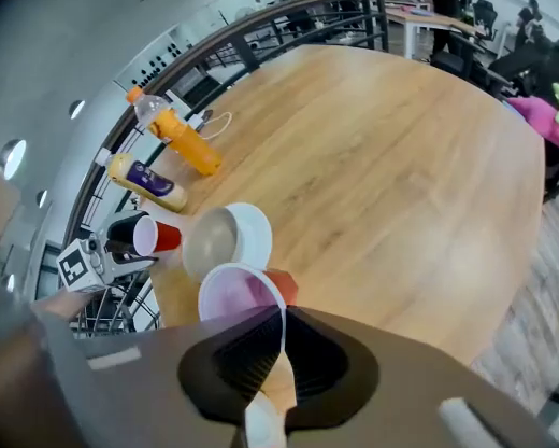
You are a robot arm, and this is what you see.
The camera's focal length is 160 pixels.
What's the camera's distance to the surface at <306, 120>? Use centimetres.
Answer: 31.9 centimetres
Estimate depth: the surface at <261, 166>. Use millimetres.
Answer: 317 millimetres
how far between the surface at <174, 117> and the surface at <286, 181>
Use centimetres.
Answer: 24.3 centimetres
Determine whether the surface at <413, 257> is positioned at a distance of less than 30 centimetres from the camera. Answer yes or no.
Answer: yes
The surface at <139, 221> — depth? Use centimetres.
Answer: 25.9 centimetres
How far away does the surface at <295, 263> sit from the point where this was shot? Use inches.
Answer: 8.9 inches
